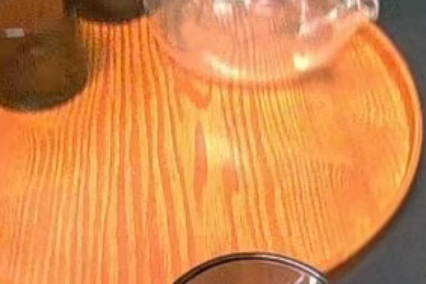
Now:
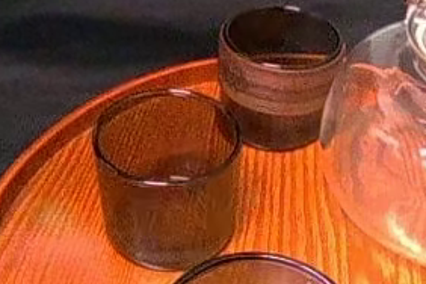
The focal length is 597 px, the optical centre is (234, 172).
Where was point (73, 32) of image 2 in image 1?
out of view
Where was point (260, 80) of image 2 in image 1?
out of view
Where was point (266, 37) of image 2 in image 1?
out of view
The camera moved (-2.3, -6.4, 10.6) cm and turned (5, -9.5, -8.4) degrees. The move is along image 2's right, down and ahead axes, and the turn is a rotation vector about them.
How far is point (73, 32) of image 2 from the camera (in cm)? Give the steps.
Match in image 1: out of view, so can't triangulate
Estimated depth: about 44.4 cm
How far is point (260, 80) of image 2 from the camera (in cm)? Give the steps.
Match in image 1: out of view, so can't triangulate
Estimated depth: about 31.9 cm
